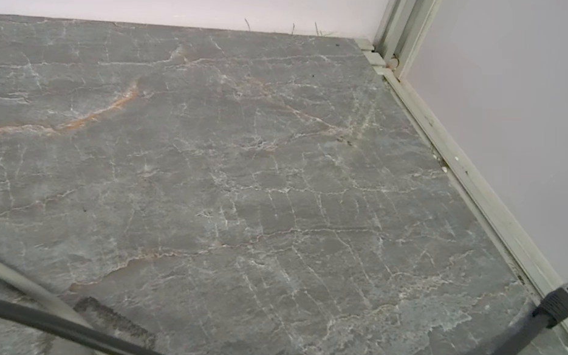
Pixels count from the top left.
- Estimate how far from the lens the spot at pixel (524, 169) is.
A) 33 centimetres
B) 15 centimetres
C) 22 centimetres
- A)
- Estimate how far from the lens the spot at pixel (0, 135) is.
A) 24 centimetres
B) 16 centimetres
- A)
- Estimate how far from the lens the spot at pixel (280, 177) is.
A) 19 centimetres
B) 27 centimetres
- B)
- Estimate how far from the lens the spot at pixel (334, 286) is.
A) 13 centimetres
B) 22 centimetres
- B)
- Estimate how far from the lens the spot at pixel (438, 288) is.
A) 41 centimetres
B) 73 centimetres
C) 24 centimetres
D) 129 centimetres
- C)
- Estimate how far from the lens the spot at pixel (359, 338) is.
A) 8 centimetres
B) 5 centimetres
C) 20 centimetres
D) 13 centimetres
- C)
- From the viewpoint of this shot, is the spot at pixel (36, 6) under 20 centimetres away?
A) No
B) Yes
- A)
